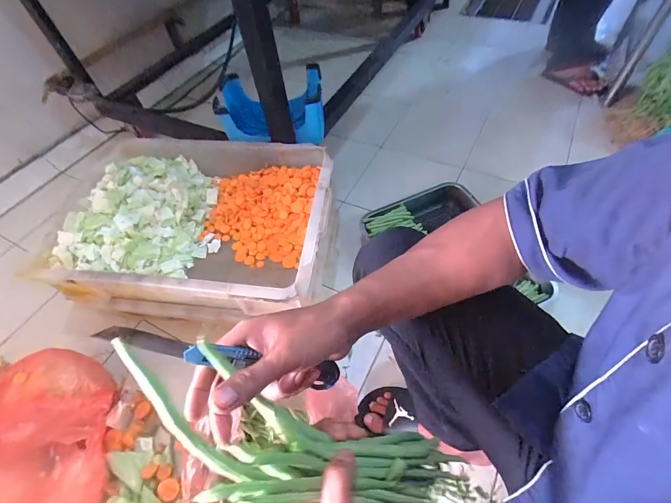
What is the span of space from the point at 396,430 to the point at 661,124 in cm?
128.5

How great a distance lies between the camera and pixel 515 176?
157.2 centimetres

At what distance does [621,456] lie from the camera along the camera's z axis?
233 mm

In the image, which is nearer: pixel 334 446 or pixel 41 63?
pixel 334 446

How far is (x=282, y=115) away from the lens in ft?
2.93

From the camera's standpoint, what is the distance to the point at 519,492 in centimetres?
39.7

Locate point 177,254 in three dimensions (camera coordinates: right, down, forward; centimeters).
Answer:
(-39.3, 0.8, 83.9)

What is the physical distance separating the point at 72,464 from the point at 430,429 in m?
0.68

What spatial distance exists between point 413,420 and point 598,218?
0.52 meters

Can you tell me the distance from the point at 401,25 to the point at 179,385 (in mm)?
1985

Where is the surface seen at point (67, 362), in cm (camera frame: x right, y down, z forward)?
(-57.9, 24.0, 72.7)

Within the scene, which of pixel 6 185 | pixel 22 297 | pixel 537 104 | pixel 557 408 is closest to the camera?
pixel 557 408

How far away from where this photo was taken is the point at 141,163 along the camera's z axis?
96.3 cm

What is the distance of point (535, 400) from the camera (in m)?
0.40

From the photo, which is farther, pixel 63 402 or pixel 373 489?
pixel 63 402

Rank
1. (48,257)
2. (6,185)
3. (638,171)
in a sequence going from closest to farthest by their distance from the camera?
1. (638,171)
2. (48,257)
3. (6,185)

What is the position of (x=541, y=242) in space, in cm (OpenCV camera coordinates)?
(21.0, -0.9, 34.4)

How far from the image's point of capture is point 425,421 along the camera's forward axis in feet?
2.01

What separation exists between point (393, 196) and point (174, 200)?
0.87m

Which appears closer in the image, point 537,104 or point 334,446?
point 334,446

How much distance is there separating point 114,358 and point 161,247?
29.0cm

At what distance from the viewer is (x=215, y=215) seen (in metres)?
0.93

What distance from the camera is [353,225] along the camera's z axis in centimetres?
118.8
